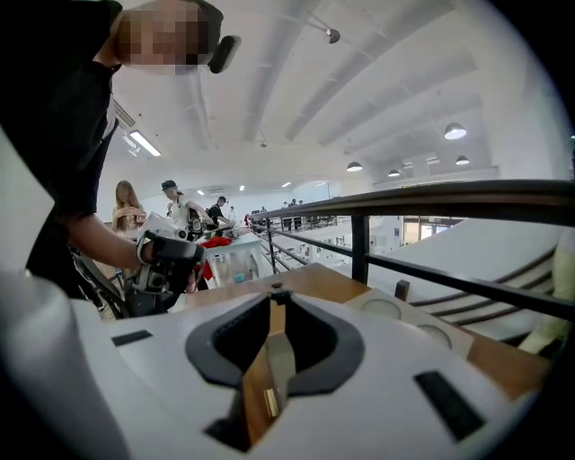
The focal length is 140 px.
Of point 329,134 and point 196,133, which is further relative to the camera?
point 329,134

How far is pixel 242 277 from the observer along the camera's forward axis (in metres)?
2.231

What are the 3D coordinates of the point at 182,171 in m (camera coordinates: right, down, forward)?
(-3.002, -1.749, 3.459)

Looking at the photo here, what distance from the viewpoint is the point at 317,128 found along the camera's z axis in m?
3.630

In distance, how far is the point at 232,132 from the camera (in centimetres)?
316.7

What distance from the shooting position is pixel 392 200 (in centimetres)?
32.3

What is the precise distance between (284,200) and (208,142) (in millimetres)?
3202

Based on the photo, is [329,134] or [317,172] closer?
[329,134]

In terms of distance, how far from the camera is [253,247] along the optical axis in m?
1.265

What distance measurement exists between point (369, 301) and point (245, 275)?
232.3 centimetres

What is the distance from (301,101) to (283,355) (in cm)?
403.1

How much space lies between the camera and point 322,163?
472.5 centimetres

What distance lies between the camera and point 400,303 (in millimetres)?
204

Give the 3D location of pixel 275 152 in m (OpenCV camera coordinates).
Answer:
(-0.191, -2.518, 4.166)

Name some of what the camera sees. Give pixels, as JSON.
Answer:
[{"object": "dark railing", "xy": [423, 199]}, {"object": "hall", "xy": [171, 210]}, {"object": "box", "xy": [407, 321]}]

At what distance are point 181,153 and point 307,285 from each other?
489.2cm

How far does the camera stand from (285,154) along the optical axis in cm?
426.6

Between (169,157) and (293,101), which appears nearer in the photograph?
(293,101)
